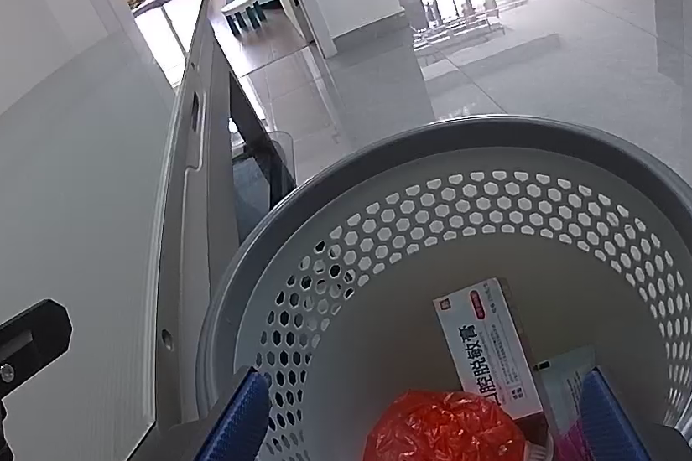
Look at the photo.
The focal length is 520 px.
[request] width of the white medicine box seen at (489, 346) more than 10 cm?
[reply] no
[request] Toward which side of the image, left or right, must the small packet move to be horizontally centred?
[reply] left
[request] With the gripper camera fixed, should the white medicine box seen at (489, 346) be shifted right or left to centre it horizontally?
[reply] left
